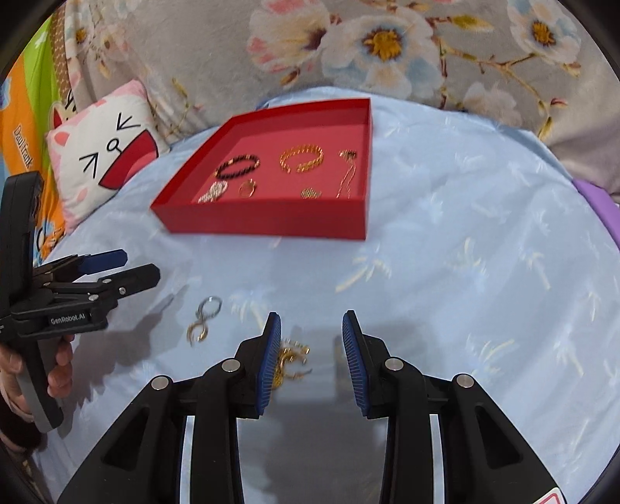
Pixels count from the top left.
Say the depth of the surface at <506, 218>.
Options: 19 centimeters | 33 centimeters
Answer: 19 centimeters
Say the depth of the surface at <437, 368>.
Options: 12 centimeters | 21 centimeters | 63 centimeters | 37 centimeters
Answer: 12 centimeters
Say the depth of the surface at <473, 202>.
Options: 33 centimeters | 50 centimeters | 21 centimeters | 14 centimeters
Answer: 21 centimeters
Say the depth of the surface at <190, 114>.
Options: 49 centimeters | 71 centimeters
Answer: 49 centimeters
